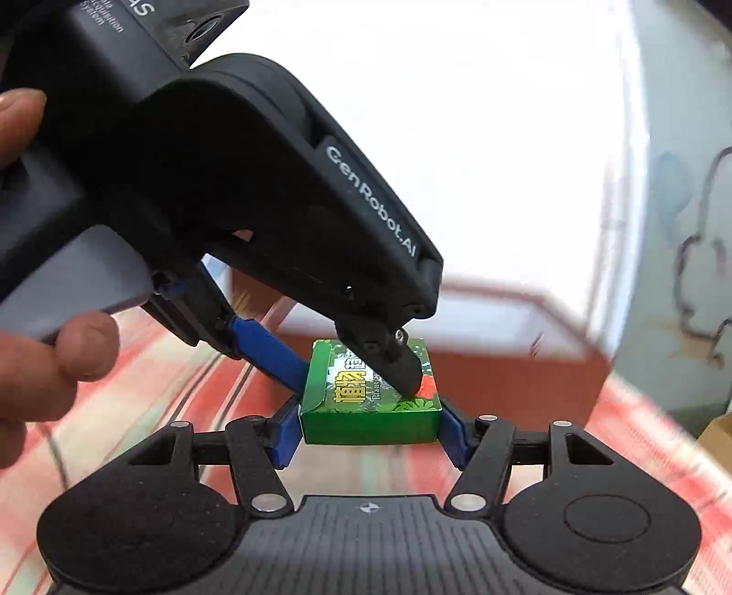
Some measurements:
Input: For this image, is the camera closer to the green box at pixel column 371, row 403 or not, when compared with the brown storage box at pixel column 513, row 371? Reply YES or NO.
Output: YES
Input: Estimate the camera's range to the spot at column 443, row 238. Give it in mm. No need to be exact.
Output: 561
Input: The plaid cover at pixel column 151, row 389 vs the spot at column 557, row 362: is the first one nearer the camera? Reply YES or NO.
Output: NO
